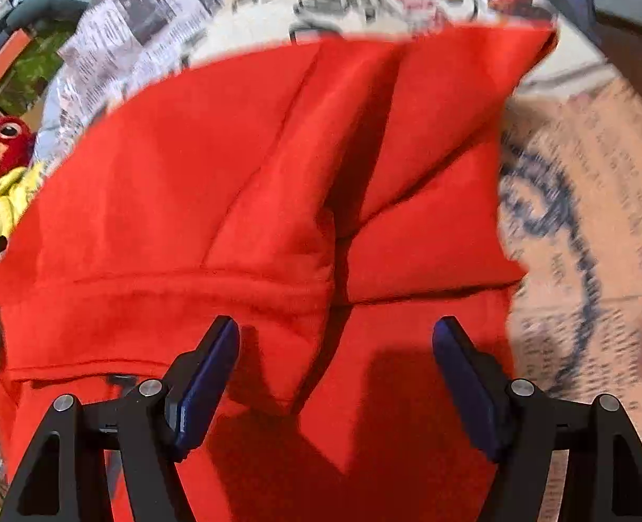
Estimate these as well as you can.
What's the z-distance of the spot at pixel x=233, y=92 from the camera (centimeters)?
Roughly 15.6 cm.
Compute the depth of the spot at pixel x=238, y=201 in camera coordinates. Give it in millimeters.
Depth: 144 mm.
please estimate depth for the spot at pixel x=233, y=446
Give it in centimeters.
The spot at pixel x=233, y=446 sits about 12.2 cm away.
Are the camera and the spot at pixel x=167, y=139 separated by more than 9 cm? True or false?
True
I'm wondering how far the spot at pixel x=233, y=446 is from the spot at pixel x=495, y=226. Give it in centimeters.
The distance is about 14.9 cm.
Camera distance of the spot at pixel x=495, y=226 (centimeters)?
12.7 cm, roughly.
